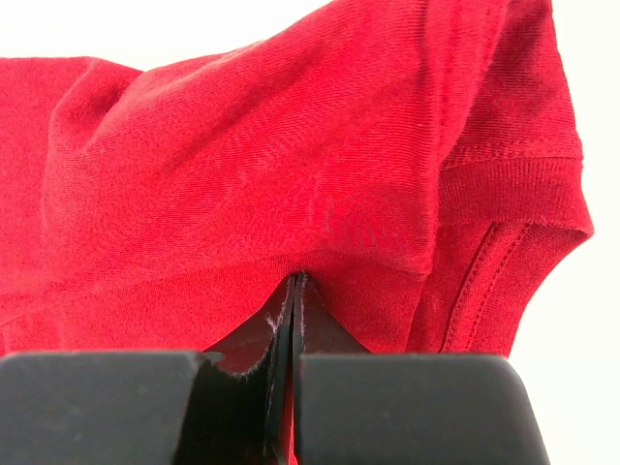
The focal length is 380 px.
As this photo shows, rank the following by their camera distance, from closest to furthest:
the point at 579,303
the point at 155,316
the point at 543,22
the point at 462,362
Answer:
the point at 462,362
the point at 543,22
the point at 579,303
the point at 155,316

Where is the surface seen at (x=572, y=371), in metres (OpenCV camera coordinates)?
(0.094, 0.049, 0.137)

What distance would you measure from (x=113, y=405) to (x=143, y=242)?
0.117 metres

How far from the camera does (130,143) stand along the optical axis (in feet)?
0.408

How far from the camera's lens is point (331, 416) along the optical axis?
0.031 metres

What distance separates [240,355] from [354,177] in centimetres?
7.0

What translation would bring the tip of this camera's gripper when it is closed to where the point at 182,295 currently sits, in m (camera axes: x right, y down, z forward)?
(-0.048, 0.006, 0.008)

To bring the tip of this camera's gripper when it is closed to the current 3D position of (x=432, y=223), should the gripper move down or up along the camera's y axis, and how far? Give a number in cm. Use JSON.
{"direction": "up", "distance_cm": 2.3}

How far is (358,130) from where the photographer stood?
11.9 cm

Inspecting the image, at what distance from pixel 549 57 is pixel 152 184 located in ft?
0.419

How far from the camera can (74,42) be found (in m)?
0.137

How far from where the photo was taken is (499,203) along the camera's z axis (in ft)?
0.386

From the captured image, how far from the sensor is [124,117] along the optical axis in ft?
0.407

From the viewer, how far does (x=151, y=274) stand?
0.149 m

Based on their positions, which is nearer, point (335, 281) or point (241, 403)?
point (241, 403)

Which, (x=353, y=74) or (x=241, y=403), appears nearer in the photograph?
(x=241, y=403)

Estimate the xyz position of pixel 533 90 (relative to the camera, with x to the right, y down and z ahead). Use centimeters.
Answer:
(6.4, -4.2, 10.9)

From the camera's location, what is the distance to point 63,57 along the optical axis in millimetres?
142

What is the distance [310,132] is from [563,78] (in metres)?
0.073

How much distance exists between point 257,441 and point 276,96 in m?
0.094

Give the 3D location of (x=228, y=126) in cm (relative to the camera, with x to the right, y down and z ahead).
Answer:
(-2.7, -3.5, 12.1)

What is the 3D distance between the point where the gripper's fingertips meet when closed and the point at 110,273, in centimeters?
7.4

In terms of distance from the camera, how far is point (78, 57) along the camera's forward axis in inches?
5.62

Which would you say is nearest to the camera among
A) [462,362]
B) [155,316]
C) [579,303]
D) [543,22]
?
[462,362]

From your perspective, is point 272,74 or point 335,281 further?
point 335,281

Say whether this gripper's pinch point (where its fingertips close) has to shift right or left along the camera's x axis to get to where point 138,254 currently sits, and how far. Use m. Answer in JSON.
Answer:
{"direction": "left", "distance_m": 0.059}
